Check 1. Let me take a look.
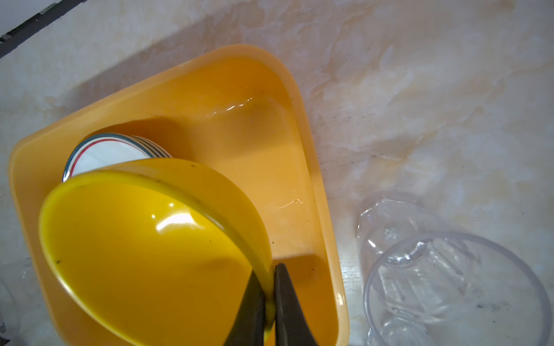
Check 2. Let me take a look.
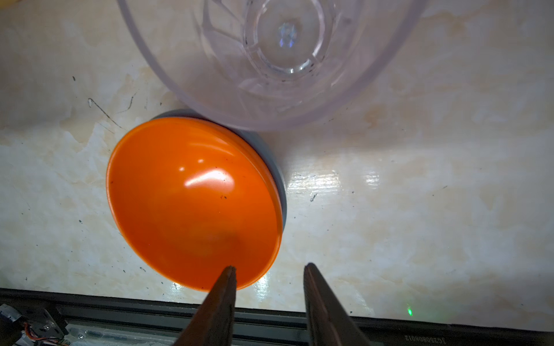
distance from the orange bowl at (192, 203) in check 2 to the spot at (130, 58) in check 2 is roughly 119 mm
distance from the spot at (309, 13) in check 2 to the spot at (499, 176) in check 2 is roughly 164 mm
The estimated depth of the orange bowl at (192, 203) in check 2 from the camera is 157 mm.
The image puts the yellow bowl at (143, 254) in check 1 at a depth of 124 mm.
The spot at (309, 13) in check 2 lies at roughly 122 mm from the camera.
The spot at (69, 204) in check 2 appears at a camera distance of 226 mm.
